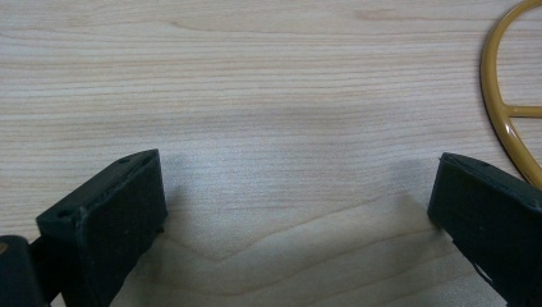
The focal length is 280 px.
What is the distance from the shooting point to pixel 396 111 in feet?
0.364

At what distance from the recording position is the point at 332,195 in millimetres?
95

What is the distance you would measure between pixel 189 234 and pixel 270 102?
0.058m

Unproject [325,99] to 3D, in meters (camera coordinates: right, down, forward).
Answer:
(0.022, -0.022, 0.114)

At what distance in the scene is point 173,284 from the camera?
0.279 ft

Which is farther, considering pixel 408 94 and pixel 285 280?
pixel 408 94

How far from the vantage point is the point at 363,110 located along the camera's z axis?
11.1cm

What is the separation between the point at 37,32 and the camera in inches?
5.17

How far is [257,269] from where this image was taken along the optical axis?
0.282 feet

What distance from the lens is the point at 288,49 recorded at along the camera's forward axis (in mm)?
125

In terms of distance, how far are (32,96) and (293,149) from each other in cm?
11.1

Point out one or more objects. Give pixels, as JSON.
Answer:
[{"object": "wire stand", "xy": [504, 120]}]

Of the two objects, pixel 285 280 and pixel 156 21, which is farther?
pixel 156 21

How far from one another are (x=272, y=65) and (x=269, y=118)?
27mm

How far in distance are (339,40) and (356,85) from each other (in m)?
0.027

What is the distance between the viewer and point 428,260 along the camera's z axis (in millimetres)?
86

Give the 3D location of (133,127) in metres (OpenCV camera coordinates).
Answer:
(-0.054, -0.010, 0.109)
